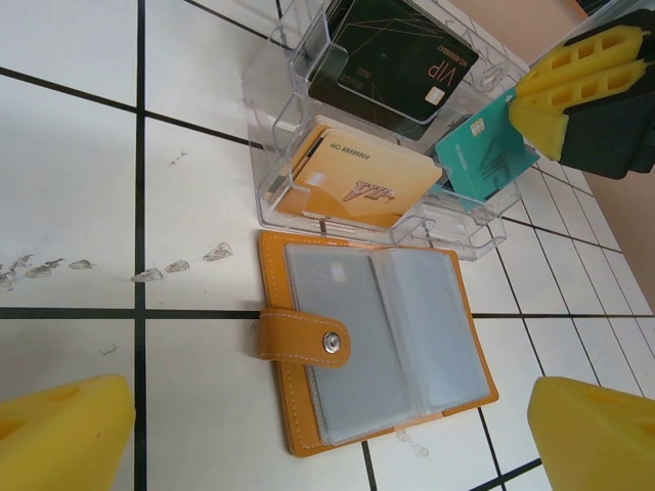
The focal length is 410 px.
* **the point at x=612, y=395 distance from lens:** 0.079 metres
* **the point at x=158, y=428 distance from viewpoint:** 0.141 metres
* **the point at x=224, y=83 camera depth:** 0.235 metres
